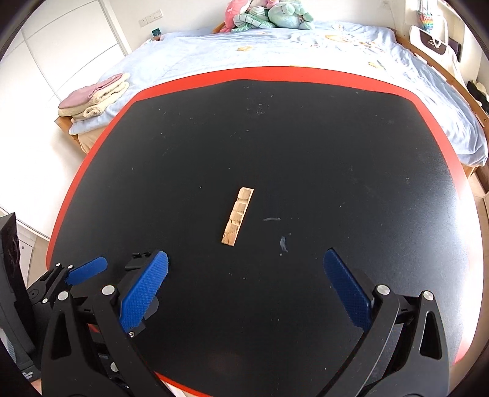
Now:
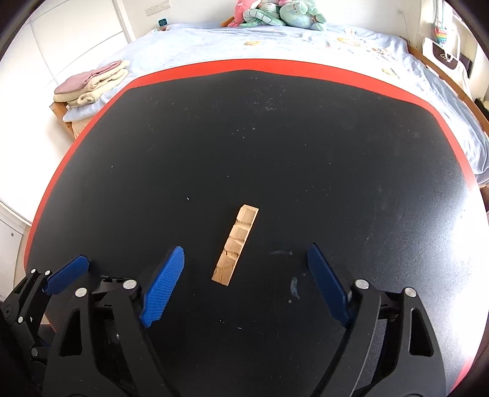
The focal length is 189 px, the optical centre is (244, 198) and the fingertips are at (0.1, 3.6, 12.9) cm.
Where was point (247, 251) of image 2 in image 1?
[246, 219]
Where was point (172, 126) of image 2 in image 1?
[181, 133]
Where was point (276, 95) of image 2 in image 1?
[265, 101]
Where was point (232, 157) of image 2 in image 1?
[232, 154]
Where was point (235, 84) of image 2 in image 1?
[231, 93]
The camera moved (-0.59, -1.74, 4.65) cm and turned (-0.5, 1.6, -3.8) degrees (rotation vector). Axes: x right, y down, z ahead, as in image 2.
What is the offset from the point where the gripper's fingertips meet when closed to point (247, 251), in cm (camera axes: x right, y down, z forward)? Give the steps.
Same point in image 1: (246, 219)
Lens distortion: small
Without the rotation = (246, 219) rotated by (0.5, -1.6, 3.8) degrees = (239, 217)
Disparity in y = 217 - 251 = -34 px
Pixels from centre = 217 - 198 = 19 px
Depth = (focal length * move down - pixels from centre * move ahead) / disparity = (189 * (-1.74) - 19 * 4.65) / (-34) = (-328.86 - 88.35) / (-34) = -417.21 / (-34) = 12.3 cm
Right of the camera ≈ 0.2 cm
Down from the camera ≈ 3.6 cm
Offset = (right, down, depth) - fingertips = (0.2, 3.6, 12.3) - (0.1, 3.6, 12.9) = (0.1, 0.0, -0.6) cm
Between the fingers? yes
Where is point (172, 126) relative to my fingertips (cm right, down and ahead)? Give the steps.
Same point in image 1: (181, 133)
Lens distortion: too large to triangulate
Depth by eye ≈ 20.4 cm
Right of the camera ≈ -8.7 cm
Down from the camera ≈ -8.6 cm
Offset = (right, down, depth) - fingertips = (-8.7, -8.6, 20.4) - (0.1, 3.6, 12.9) = (-8.8, -12.2, 7.5) cm
Between the fingers? no
